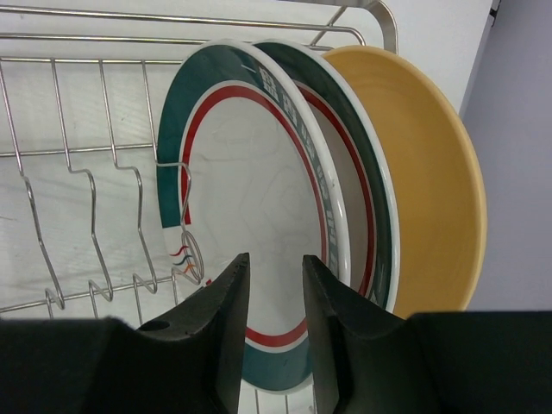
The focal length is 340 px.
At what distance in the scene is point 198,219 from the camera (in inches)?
9.93

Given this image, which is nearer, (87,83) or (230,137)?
(230,137)

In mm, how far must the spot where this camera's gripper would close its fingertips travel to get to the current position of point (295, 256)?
26

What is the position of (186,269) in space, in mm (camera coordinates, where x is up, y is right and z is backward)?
(-50, -77, -280)

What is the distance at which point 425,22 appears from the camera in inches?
14.51

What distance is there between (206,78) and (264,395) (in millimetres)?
311

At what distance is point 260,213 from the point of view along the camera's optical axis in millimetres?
193

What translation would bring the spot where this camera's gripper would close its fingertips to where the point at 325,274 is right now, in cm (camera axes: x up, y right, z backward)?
(0.1, 1.7, 3.5)

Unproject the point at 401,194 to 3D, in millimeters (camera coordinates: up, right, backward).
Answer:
(9, 74, -206)

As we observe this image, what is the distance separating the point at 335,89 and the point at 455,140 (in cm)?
6.2

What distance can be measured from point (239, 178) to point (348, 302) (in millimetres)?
129

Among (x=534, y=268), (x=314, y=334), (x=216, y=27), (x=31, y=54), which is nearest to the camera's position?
(x=314, y=334)

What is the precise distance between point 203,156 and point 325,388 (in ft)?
0.589

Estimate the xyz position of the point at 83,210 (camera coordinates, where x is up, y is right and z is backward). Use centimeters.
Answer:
(-0.1, -15.8, -26.9)

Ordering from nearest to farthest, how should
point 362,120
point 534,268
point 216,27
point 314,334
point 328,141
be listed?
point 314,334 < point 362,120 < point 328,141 < point 216,27 < point 534,268

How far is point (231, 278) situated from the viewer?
0.111m

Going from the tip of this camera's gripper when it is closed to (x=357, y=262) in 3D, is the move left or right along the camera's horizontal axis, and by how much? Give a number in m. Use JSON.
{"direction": "right", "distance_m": 0.037}

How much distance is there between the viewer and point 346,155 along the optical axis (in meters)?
0.151

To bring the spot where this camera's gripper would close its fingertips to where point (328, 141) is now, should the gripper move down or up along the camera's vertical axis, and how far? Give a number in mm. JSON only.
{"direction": "up", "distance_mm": 55}

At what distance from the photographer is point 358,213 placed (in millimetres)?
151

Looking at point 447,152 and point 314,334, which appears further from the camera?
point 447,152

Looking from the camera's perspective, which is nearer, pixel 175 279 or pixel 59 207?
pixel 59 207

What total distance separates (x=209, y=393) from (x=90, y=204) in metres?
0.252

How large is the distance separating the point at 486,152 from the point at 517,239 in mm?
111

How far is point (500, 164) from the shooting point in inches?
14.95

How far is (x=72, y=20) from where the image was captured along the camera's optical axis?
0.251 metres

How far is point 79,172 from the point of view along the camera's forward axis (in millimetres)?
263
